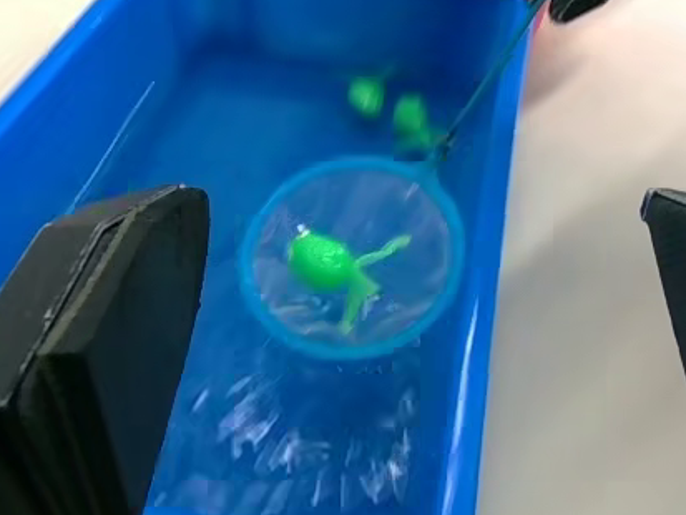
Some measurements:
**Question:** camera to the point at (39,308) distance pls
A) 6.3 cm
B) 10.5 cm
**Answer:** A) 6.3 cm

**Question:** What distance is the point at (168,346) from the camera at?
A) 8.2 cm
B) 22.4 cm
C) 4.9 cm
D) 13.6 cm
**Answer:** A) 8.2 cm

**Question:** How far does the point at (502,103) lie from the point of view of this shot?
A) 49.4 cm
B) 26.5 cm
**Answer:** B) 26.5 cm

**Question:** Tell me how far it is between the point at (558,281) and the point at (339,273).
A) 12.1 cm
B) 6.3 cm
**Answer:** A) 12.1 cm

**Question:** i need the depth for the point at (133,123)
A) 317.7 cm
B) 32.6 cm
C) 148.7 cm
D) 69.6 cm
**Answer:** B) 32.6 cm

